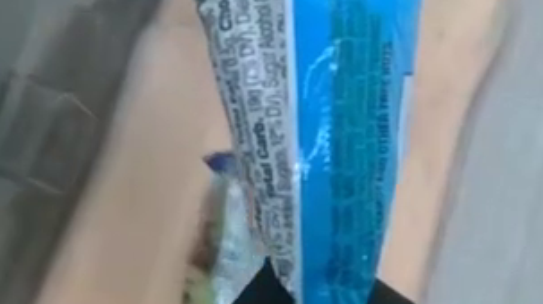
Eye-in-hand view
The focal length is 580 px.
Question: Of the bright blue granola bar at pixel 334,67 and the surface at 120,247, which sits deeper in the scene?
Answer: Farther: the surface at 120,247

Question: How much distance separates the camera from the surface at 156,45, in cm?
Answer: Roughly 30.5cm from the viewpoint.

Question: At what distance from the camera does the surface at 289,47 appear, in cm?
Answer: Its depth is about 7.2cm.

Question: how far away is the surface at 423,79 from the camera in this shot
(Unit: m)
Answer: Approximately 0.301m.

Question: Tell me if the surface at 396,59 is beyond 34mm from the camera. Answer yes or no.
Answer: yes

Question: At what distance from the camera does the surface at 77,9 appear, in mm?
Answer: About 266mm from the camera.

